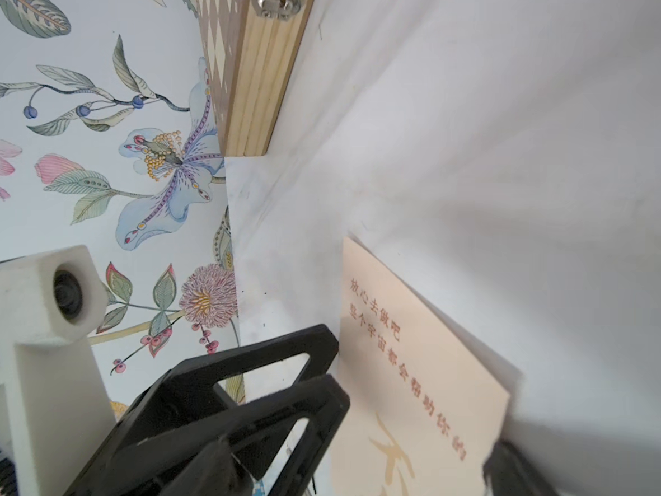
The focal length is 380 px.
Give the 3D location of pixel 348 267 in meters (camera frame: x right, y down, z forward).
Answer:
(0.008, 0.008, 0.159)

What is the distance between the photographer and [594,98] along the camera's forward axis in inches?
2.38

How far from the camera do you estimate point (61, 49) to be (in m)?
0.43

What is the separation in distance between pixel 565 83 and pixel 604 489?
70 millimetres

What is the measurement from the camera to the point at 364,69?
0.13 m

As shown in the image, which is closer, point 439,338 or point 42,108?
point 439,338

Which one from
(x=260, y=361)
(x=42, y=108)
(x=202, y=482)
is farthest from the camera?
(x=42, y=108)

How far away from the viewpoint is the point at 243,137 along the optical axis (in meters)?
0.24

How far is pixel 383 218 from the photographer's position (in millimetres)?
128

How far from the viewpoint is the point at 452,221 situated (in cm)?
9.6

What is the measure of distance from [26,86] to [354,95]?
0.46 metres

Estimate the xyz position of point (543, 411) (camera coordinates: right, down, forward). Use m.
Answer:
(0.046, 0.032, 0.076)

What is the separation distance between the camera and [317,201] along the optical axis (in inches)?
7.33

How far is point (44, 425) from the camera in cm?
13.3

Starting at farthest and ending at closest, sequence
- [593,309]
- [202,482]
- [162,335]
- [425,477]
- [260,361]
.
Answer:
[162,335], [260,361], [425,477], [202,482], [593,309]

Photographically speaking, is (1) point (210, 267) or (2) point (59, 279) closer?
(2) point (59, 279)

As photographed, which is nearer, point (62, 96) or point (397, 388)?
point (397, 388)

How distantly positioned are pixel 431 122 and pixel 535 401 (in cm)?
6.8

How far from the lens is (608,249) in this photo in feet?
0.20

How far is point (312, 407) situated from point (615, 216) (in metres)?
0.11

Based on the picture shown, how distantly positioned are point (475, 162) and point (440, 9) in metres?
0.04

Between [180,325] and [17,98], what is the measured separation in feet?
0.99

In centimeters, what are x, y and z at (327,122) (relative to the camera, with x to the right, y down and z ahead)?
(-0.1, -5.0, 16.3)
